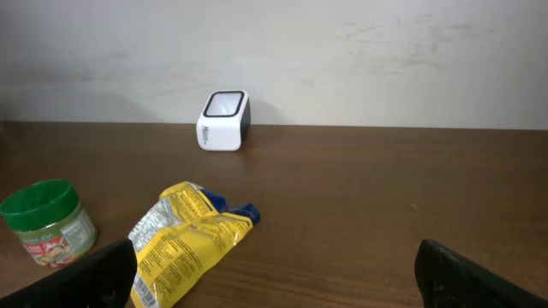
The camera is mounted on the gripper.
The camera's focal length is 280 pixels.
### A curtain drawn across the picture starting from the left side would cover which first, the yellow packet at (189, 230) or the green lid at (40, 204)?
the green lid

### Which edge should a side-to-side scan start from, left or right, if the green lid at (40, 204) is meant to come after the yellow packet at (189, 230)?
right

